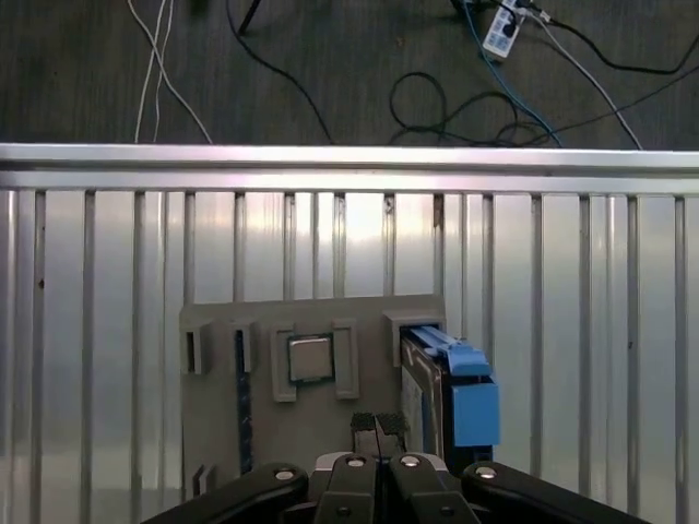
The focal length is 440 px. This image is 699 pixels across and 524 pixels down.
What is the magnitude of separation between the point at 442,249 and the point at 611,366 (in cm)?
16.8

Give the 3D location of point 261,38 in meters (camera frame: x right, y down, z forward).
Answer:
(-0.237, -0.635, 1.198)

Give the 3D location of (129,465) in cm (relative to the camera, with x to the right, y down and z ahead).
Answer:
(-17.3, 15.8, 34.2)

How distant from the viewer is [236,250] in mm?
350

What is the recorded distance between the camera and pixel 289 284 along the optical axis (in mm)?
351

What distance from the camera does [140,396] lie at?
1.132ft

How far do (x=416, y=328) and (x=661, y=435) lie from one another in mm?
233

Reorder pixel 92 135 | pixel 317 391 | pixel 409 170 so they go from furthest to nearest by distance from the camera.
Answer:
pixel 92 135, pixel 409 170, pixel 317 391

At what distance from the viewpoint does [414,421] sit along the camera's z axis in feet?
0.84

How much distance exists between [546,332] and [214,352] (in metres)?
0.27

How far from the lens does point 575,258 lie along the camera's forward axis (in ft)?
1.16

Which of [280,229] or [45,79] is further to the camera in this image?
[45,79]

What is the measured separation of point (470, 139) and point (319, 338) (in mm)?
1028

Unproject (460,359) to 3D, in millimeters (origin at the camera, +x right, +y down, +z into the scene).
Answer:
(49, 40, 188)

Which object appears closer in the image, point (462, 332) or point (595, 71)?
point (462, 332)

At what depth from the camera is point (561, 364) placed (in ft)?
1.15

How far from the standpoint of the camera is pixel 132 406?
1.128 feet

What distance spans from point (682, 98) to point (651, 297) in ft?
4.05

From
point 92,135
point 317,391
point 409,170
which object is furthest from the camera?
point 92,135

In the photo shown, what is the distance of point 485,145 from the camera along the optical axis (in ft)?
3.93

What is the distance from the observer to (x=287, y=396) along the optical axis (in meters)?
0.33

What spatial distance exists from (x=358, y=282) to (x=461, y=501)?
10.19 inches

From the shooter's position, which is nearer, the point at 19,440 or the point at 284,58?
the point at 19,440
